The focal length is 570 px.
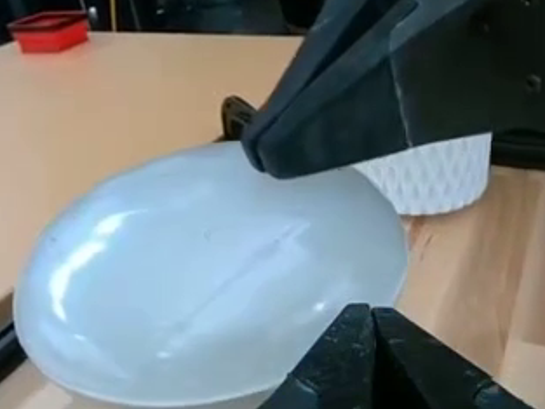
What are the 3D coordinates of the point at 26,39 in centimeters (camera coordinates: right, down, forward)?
(-46.8, -31.5, 111.7)

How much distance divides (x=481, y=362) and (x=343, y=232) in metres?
0.211

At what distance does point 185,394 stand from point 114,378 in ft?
0.057

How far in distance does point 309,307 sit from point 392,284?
0.82 inches

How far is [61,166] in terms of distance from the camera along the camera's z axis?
0.622 metres

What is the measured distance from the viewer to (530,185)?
1.554 feet

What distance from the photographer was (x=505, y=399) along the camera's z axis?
0.066 meters

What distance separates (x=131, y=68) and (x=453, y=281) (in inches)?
28.55

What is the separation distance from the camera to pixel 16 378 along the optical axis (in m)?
0.340

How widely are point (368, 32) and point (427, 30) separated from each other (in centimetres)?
1.6

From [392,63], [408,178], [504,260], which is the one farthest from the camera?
[408,178]

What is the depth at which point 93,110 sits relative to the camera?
0.778 meters

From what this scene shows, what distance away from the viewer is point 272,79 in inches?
32.05

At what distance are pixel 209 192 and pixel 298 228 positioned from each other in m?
0.027

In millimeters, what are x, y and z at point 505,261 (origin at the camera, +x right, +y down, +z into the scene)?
(164, 40, 386)

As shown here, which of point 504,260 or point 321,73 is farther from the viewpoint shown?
point 504,260

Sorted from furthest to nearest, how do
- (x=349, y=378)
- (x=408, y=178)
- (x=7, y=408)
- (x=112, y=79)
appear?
(x=112, y=79), (x=408, y=178), (x=7, y=408), (x=349, y=378)

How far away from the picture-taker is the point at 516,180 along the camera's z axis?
19.10 inches

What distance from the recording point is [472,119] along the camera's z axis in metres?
0.138

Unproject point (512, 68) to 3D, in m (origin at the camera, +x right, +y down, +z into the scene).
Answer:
(0.057, -0.032, 0.133)

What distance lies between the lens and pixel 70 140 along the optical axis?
27.10 inches

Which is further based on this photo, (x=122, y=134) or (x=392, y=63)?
(x=122, y=134)

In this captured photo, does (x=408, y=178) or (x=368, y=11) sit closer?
(x=368, y=11)
